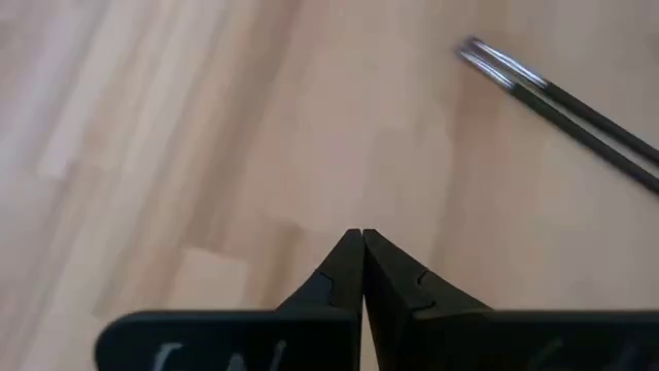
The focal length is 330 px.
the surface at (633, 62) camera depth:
18 centimetres
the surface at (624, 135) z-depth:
17 centimetres
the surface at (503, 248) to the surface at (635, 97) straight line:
11 centimetres
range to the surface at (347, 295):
6 centimetres
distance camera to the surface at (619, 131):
17 centimetres
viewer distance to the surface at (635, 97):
18 centimetres
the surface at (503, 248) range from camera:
17 centimetres
